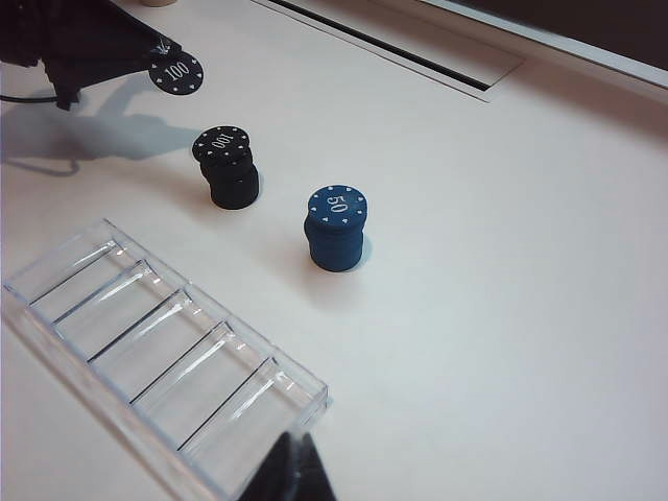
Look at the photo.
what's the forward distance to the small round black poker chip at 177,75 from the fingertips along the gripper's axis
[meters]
0.313
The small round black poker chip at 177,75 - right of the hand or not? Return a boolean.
false
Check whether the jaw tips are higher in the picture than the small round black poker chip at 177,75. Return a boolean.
false
